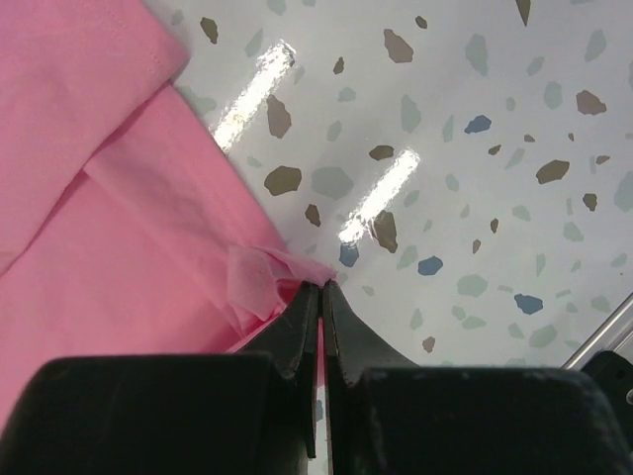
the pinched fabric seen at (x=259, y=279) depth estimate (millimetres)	225
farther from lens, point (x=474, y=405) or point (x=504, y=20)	point (x=504, y=20)
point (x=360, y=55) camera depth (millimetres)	206
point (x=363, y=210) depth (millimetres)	226
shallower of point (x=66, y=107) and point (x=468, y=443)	point (x=468, y=443)
